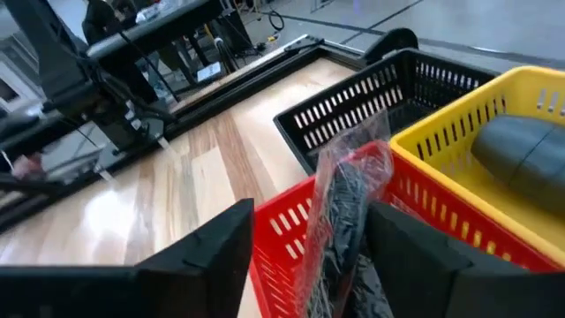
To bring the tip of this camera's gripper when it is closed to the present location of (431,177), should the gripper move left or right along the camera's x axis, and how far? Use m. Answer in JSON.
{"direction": "right", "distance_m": 0.068}

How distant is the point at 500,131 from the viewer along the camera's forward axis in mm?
176

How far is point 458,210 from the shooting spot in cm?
14.4

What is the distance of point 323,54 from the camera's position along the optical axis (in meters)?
0.49

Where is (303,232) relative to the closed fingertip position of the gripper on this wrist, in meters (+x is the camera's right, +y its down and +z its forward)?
(0.003, 0.033, 0.092)

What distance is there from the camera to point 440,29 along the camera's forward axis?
2.31 m

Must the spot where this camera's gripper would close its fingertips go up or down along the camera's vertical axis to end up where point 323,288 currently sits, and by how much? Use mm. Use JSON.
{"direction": "down", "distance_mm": 26}

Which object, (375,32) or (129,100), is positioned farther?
(375,32)

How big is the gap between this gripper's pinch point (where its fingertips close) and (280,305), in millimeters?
72

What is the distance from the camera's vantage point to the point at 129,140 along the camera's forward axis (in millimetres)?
471

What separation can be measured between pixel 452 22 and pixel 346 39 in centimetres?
93.3

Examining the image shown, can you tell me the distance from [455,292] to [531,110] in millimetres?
204

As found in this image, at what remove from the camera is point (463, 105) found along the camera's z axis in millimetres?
190

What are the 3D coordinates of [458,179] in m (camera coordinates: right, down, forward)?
(0.126, 0.014, 0.206)

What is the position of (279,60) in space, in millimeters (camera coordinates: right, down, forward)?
(-9, -188, 541)

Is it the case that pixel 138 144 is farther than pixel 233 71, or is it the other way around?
pixel 233 71

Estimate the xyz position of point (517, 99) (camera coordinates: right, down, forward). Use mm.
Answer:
(164, -43, 199)

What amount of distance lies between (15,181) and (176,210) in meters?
0.32

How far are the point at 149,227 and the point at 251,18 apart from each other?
467.2 centimetres

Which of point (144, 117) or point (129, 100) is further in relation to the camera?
point (144, 117)

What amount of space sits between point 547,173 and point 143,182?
0.43 m

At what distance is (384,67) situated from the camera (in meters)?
0.29

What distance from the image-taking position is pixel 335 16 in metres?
3.56

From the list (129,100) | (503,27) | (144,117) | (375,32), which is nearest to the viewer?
(129,100)

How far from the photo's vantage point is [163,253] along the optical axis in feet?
0.21

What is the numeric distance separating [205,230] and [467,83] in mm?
245

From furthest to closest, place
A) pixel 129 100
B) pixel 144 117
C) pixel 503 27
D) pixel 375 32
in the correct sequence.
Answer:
pixel 375 32
pixel 503 27
pixel 144 117
pixel 129 100
